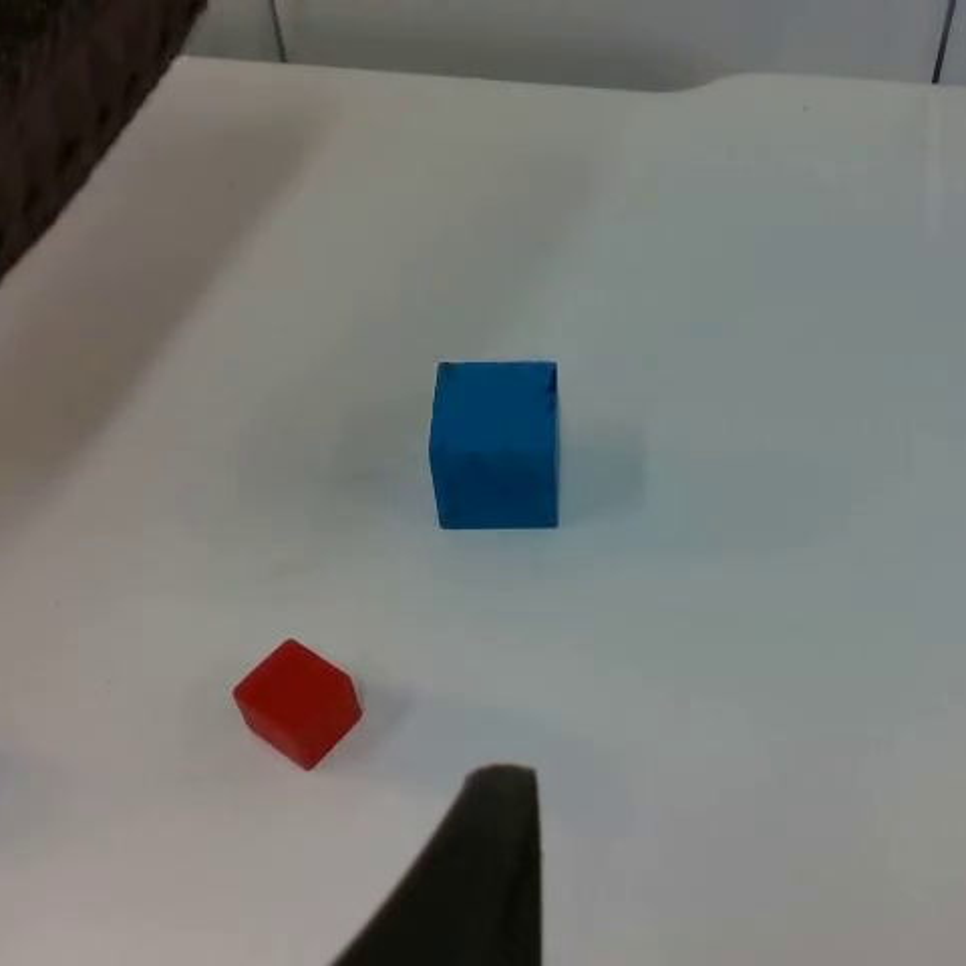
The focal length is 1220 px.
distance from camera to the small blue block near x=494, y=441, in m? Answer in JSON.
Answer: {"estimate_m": 0.471}
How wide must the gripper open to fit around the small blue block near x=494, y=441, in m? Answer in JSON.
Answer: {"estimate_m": 0.049}
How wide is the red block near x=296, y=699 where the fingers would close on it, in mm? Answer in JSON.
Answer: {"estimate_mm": 39}
